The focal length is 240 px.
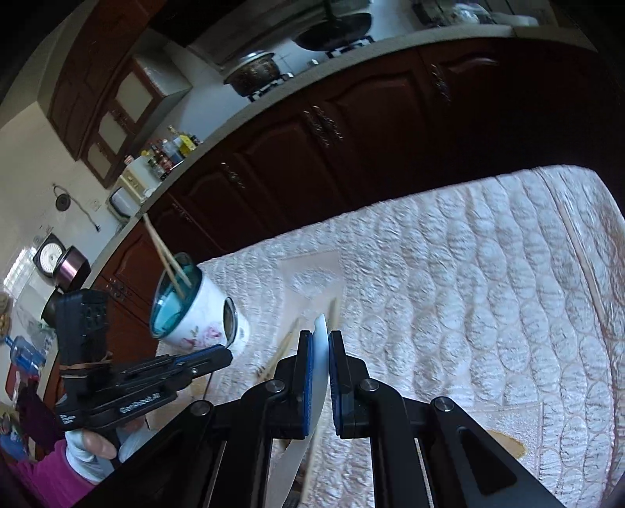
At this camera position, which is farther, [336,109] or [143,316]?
[143,316]

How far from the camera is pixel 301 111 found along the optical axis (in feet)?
2.112

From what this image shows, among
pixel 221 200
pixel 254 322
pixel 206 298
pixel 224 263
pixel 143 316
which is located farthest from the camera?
pixel 143 316

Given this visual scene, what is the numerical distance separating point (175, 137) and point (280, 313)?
1.357 meters

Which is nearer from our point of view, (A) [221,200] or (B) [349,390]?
(B) [349,390]

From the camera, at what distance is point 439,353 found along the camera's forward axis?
19.1cm

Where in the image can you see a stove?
(259,95)

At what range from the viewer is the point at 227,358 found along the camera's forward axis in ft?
0.635

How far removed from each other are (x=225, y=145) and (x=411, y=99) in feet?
2.216

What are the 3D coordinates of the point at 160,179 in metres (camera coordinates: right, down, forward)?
(-0.968, -0.624, 1.198)

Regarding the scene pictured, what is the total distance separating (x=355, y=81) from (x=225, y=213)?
79.2 cm

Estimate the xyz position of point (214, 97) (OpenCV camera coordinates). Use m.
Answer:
(-0.591, -1.066, 1.030)

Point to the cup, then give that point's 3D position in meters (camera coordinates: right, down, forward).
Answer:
(195, 308), at (-0.142, 0.036, 0.261)

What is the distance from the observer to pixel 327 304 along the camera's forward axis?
0.296 meters

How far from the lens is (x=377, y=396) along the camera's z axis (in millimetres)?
72

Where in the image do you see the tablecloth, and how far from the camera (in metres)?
[468,293], 0.203 metres

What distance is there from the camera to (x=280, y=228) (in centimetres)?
107.3

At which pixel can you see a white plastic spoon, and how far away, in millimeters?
(320,351), 114 millimeters

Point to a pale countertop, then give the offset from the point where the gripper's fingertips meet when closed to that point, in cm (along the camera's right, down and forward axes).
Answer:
(219, 136), offset (-35.1, -55.5, 59.6)

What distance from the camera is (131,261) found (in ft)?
3.529

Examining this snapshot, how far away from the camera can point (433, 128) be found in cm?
60.1

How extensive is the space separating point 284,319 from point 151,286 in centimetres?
124.6
